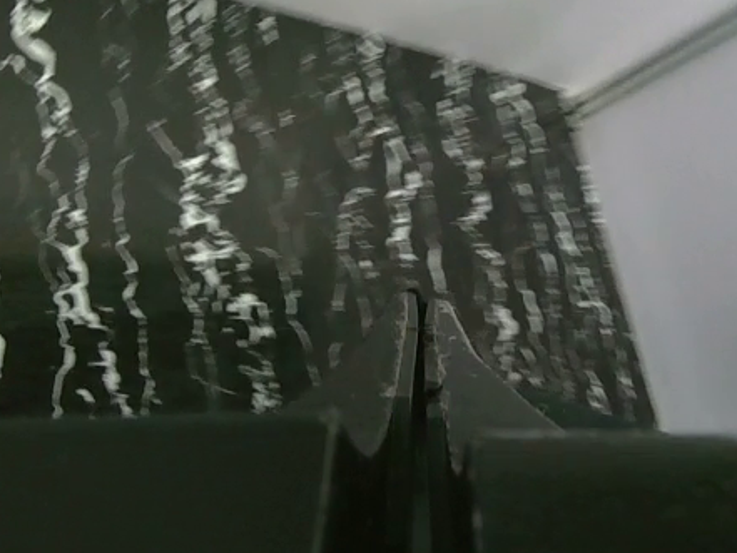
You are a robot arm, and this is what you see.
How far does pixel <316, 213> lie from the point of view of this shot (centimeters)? 63.3
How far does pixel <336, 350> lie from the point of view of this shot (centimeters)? 60.0
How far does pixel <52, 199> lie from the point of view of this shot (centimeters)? 49.7
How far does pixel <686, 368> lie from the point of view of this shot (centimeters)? 90.1
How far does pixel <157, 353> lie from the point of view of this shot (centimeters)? 50.9
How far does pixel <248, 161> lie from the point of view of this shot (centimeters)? 60.6
